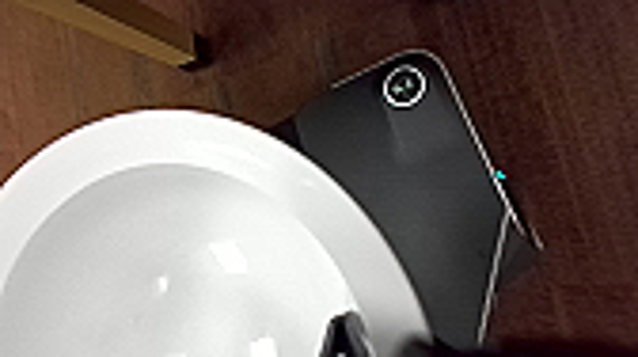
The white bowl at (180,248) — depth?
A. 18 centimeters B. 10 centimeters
A
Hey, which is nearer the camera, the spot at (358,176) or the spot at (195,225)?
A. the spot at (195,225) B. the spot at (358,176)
A
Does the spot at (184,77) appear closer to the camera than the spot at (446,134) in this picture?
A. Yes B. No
B
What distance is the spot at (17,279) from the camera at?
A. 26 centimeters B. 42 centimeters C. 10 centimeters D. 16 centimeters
D
